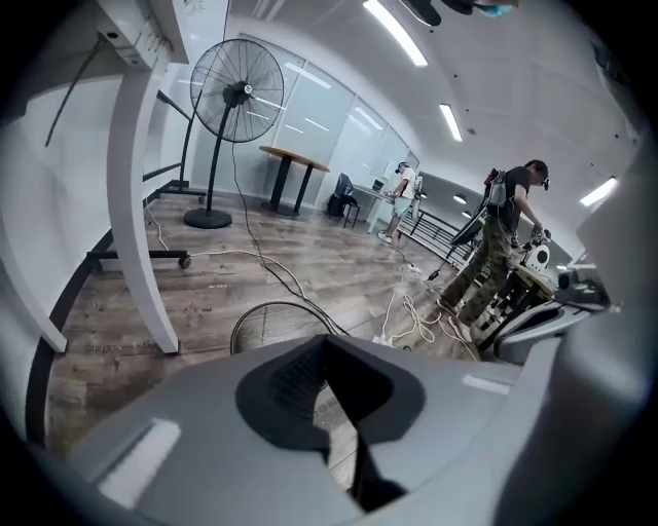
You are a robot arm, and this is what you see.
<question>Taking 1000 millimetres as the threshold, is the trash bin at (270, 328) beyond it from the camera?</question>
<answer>No</answer>
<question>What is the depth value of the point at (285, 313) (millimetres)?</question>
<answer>Its depth is about 411 millimetres.</answer>
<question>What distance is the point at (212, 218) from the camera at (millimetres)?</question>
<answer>The camera is 1109 millimetres from the point at (212, 218).</answer>
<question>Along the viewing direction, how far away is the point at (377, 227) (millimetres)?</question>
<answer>About 3989 millimetres.</answer>
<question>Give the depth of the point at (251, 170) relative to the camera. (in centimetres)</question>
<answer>It's 208.3 centimetres away.</answer>
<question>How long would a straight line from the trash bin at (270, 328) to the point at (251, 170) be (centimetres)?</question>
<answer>The distance is about 249.7 centimetres.</answer>
